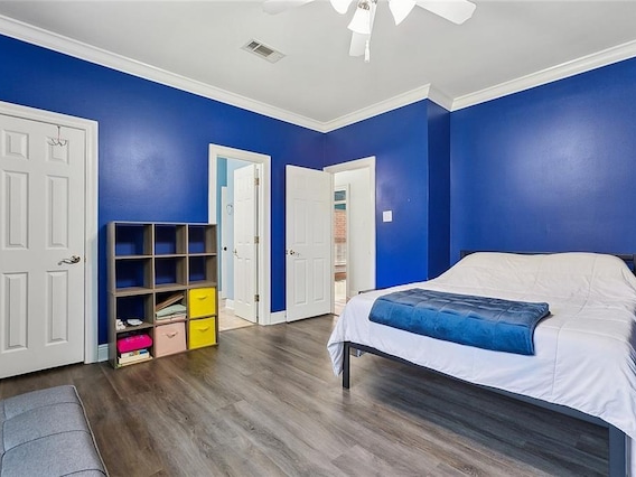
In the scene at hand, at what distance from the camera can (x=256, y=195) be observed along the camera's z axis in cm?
437

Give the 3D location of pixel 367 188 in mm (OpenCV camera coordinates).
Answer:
(930, -927, 6313)

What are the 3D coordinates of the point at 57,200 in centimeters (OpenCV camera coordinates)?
(-220, -32, 287)

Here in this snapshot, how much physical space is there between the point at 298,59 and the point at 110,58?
1.72 meters

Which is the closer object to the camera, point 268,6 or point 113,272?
point 268,6

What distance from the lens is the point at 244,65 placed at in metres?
3.30

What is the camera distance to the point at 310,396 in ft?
7.95

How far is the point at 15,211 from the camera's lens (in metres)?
2.68

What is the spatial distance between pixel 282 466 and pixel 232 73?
3.40m

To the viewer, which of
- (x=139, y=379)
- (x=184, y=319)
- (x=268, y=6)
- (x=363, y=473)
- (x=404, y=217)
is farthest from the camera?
(x=404, y=217)

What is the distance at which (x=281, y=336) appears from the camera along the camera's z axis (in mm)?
3865

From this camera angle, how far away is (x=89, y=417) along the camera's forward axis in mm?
2128

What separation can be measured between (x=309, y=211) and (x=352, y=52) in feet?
7.96

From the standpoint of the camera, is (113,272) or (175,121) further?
(175,121)

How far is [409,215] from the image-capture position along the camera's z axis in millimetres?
4008

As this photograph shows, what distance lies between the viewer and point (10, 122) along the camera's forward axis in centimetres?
266

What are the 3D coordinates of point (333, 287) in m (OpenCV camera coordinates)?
(0.22, 0.71, 4.98)

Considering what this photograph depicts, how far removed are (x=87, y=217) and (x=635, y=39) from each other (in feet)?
16.1

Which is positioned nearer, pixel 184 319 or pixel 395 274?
pixel 184 319

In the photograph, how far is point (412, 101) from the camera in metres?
3.93

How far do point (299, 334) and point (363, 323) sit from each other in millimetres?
1693

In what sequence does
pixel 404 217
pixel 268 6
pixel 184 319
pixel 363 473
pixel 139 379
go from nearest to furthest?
pixel 363 473 < pixel 268 6 < pixel 139 379 < pixel 184 319 < pixel 404 217

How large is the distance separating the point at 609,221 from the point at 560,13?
5.88 feet
